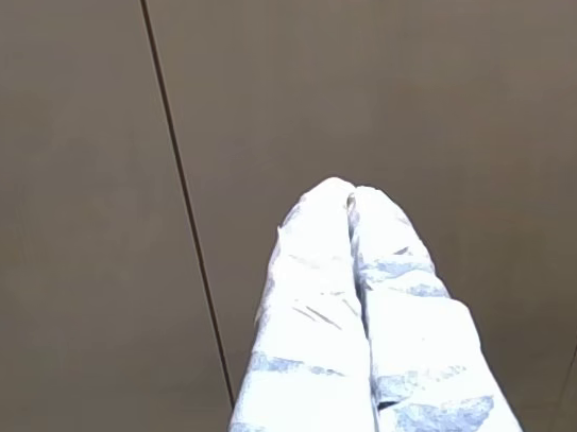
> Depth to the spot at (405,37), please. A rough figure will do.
598 millimeters.
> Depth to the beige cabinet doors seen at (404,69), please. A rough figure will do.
617 millimeters.
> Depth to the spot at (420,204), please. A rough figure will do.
717 millimeters.
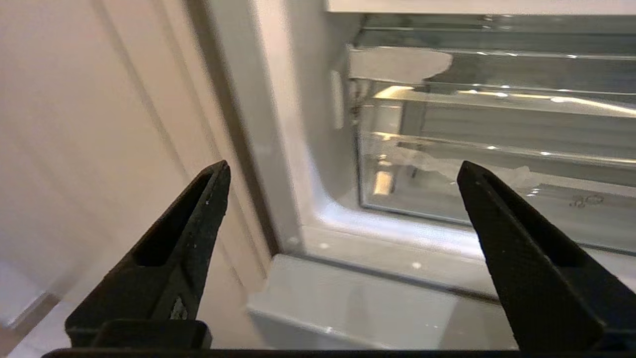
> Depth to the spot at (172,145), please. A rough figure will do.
310 millimeters.
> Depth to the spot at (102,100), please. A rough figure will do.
297 millimeters.
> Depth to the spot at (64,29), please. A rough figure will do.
249 millimeters.
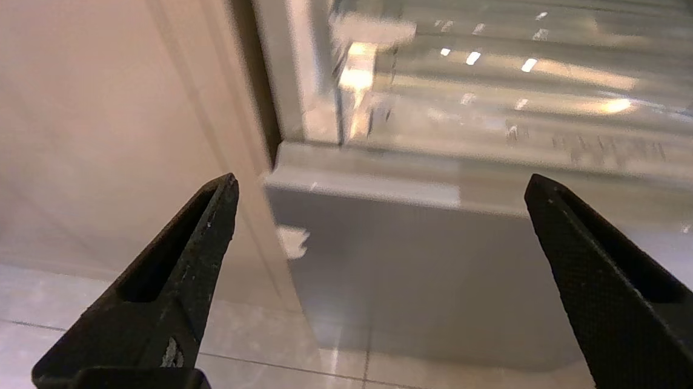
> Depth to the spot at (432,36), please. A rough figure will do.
367 millimeters.
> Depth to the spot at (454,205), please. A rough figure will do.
404 millimeters.
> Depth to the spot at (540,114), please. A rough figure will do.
393 millimeters.
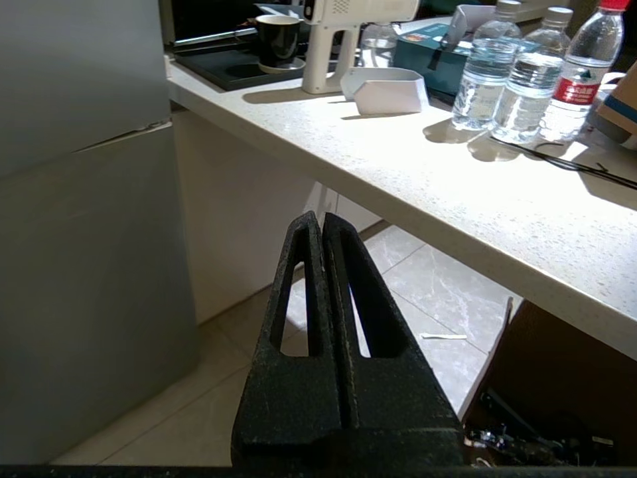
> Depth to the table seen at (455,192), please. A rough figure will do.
569 millimeters.
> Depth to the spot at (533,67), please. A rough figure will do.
646 millimeters.
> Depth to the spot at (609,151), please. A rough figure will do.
697 millimeters.
